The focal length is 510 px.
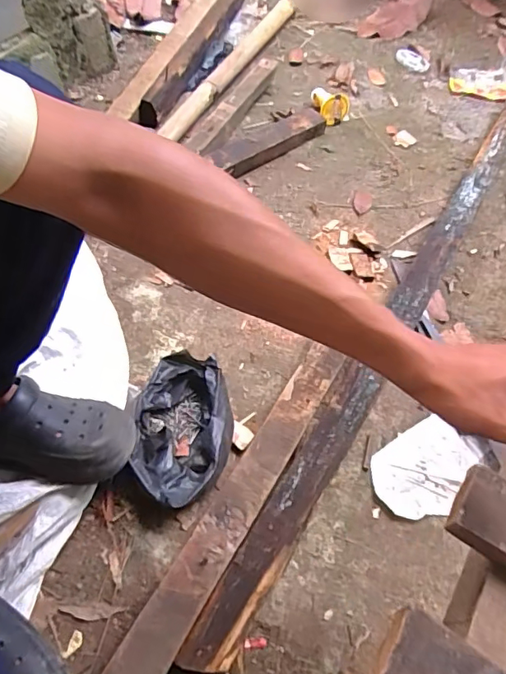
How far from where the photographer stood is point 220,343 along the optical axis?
0.861 meters

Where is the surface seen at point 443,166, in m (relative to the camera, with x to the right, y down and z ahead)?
(0.443, -0.400, 1.189)

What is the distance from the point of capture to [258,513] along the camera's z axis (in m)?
0.682

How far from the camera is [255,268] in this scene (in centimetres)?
32.0

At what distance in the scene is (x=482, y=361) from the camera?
1.178 ft

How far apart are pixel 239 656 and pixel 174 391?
1.152 ft

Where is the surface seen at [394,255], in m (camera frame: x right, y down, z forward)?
(0.282, -0.165, 1.023)

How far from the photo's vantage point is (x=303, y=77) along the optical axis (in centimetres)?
133.4

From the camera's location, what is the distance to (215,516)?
67.2 cm

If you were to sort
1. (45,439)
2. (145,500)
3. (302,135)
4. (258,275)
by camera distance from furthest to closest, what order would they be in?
(302,135)
(145,500)
(45,439)
(258,275)

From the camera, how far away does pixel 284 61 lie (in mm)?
1377

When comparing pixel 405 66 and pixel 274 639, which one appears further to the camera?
pixel 405 66

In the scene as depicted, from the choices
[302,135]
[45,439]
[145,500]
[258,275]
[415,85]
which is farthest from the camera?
[415,85]

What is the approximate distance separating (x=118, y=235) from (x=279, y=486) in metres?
0.490

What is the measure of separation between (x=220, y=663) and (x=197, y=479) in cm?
20.7

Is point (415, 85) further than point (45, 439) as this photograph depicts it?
Yes

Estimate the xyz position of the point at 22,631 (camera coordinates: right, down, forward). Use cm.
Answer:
(-25.7, 32.7, 56.9)

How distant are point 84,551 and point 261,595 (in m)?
0.237

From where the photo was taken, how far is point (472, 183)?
109.0 centimetres

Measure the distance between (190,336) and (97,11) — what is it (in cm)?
84.3

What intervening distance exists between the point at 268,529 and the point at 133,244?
1.569 ft

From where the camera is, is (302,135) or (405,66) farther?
(405,66)

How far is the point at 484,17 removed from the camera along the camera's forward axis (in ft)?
5.396
